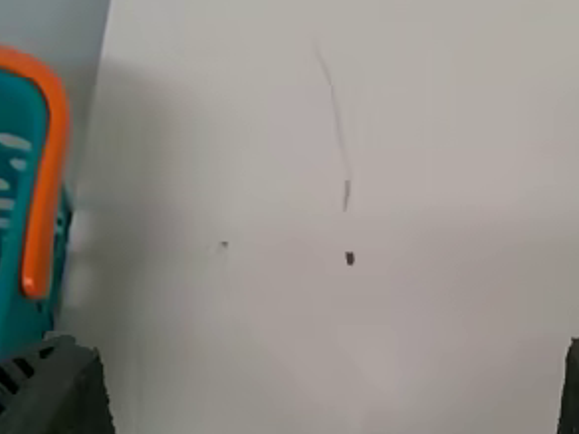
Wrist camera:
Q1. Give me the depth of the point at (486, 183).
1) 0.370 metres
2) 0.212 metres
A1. 1) 0.370 metres

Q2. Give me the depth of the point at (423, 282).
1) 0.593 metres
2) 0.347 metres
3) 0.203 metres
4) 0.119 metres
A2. 2) 0.347 metres

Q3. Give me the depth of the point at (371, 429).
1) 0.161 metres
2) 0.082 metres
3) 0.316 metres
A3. 3) 0.316 metres

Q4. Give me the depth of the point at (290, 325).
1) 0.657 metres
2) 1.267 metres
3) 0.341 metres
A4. 3) 0.341 metres

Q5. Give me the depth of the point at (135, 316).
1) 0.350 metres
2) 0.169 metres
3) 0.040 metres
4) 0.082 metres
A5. 1) 0.350 metres

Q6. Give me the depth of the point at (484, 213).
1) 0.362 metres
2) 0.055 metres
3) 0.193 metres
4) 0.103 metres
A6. 1) 0.362 metres

